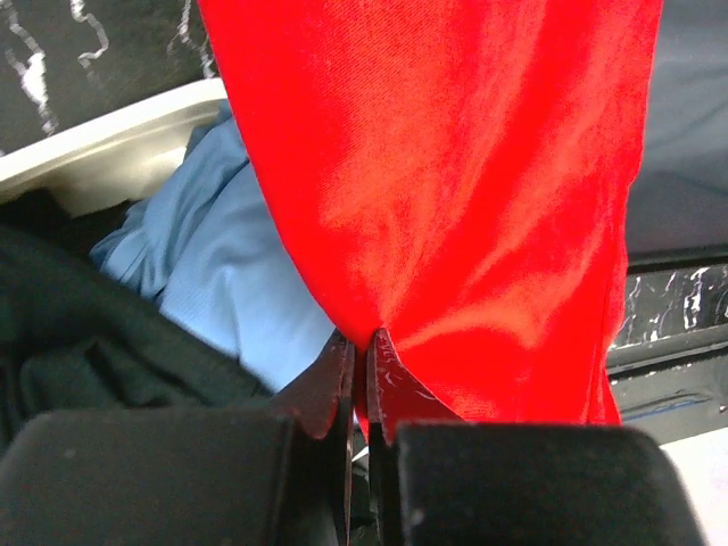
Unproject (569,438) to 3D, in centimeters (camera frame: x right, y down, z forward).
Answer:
(1.5, 1.2, 3.3)

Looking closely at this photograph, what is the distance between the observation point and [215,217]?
219 mm

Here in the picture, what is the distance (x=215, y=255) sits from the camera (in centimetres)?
21.9

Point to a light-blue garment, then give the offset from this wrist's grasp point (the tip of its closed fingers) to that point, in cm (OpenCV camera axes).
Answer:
(229, 274), offset (-6.6, -2.0, 7.0)

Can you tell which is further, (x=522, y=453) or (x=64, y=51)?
(x=64, y=51)

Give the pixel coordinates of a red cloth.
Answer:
(455, 171)

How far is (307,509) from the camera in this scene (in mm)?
47

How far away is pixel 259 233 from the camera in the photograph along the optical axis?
0.733 feet

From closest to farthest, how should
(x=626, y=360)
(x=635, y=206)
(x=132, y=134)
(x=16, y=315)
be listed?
1. (x=16, y=315)
2. (x=132, y=134)
3. (x=635, y=206)
4. (x=626, y=360)

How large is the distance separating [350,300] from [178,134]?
21.1 cm

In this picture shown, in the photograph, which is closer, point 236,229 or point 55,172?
point 236,229

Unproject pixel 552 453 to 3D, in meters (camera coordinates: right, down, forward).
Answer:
(0.013, 0.013, 0.032)

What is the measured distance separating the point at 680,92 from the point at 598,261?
0.20 metres

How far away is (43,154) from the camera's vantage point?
0.705 ft

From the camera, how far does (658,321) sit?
18.49 inches

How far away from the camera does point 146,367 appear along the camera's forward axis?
229 millimetres

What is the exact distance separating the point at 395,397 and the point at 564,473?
54 millimetres

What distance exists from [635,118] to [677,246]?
10.0 cm

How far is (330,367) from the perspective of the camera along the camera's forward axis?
0.10 meters
